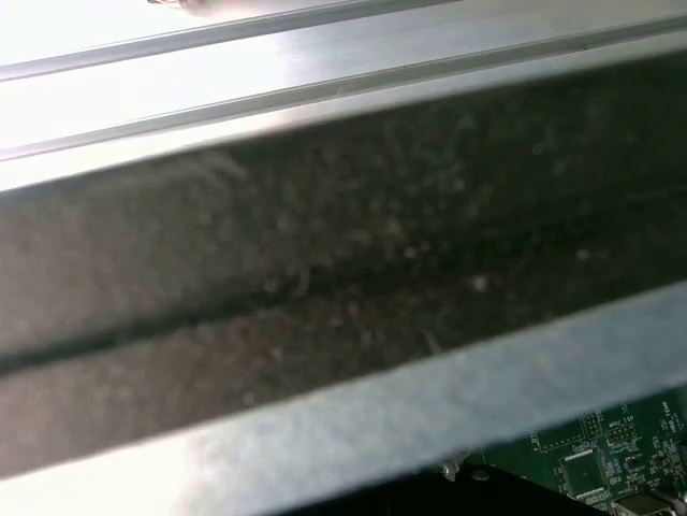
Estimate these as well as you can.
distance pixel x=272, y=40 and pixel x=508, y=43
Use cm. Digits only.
11.8
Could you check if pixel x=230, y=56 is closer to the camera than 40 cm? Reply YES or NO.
YES
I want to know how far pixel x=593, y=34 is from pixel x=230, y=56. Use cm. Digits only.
18.4
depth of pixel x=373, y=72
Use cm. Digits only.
20.5
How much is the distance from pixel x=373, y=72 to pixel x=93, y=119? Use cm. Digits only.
13.2
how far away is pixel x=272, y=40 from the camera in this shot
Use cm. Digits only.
20.4
